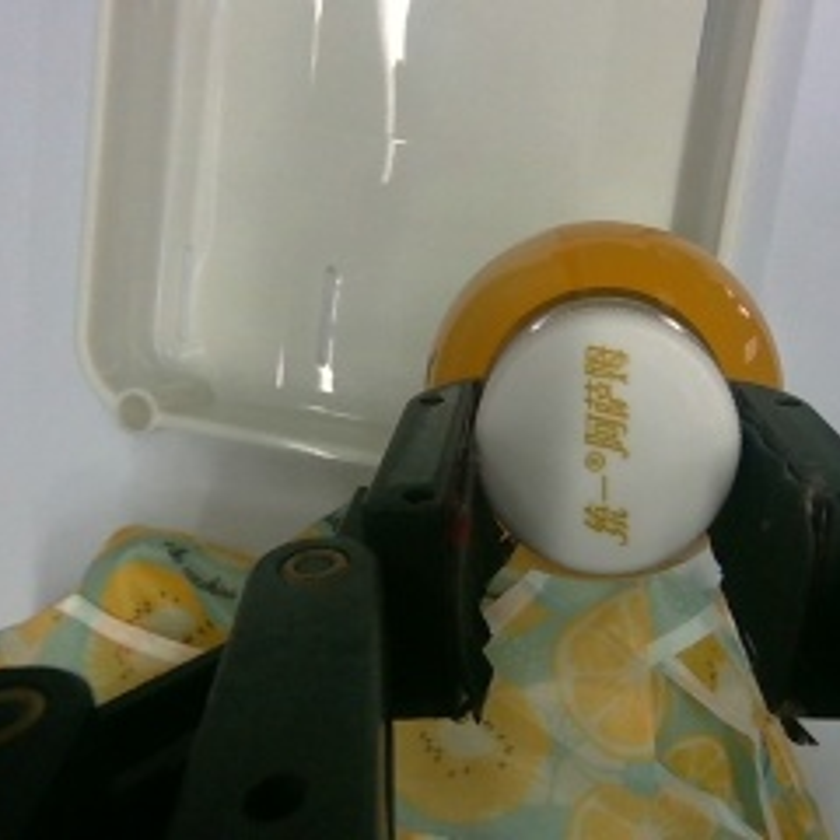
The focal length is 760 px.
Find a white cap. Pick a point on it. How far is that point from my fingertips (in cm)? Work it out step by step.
Where the fingertips would meet: at (600, 464), depth: about 11.2 cm
White cap: at (607, 425), depth: about 9.0 cm
Forward = object depth - fingertip depth = 9.0 - 11.2 = -2.2 cm
Right of the fingertips: about -0.1 cm
Down from the fingertips: about -0.6 cm
Total distance = sqrt(forward^2 + right^2 + down^2) = sqrt((-2.2)^2 + (-0.1)^2 + (-0.6)^2) = 2.3 cm
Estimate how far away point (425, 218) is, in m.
0.27
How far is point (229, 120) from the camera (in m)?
0.27
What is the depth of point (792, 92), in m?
0.25
